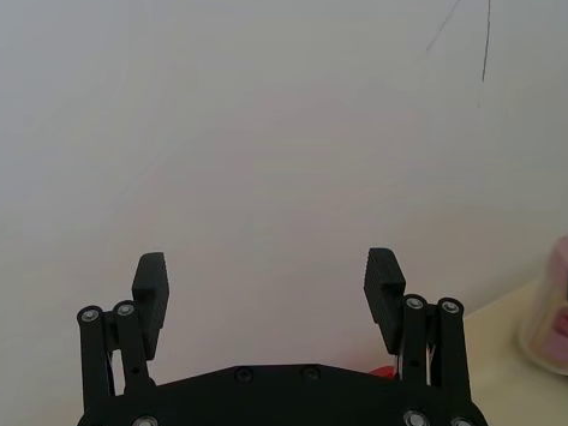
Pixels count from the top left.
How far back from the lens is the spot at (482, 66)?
Roughly 0.455 m.

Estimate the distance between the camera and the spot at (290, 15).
Roughly 0.349 m.

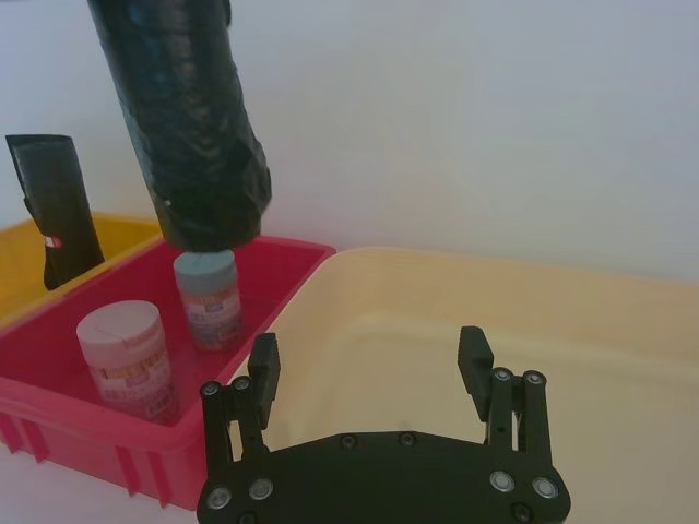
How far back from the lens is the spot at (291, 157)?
Roughly 0.431 m.

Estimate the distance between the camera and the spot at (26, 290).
Roughly 0.461 m.

